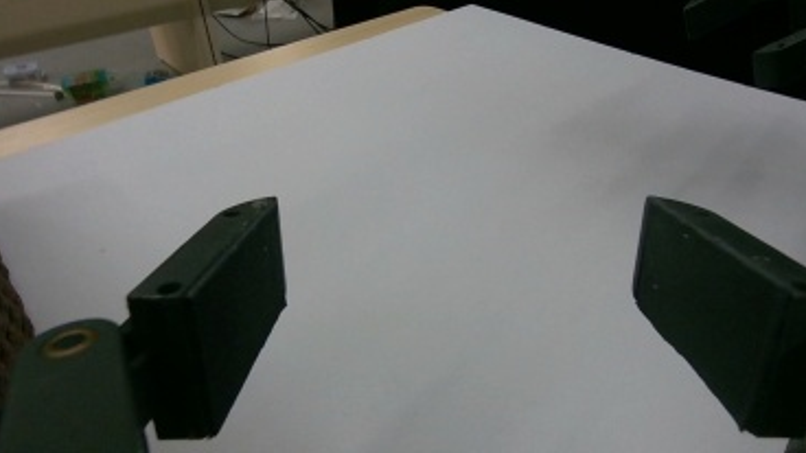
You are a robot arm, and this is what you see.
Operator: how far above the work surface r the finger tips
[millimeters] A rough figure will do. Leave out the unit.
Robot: 142
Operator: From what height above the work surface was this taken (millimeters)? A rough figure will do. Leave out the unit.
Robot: 216
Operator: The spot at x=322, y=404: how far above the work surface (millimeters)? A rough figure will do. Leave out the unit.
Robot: 0
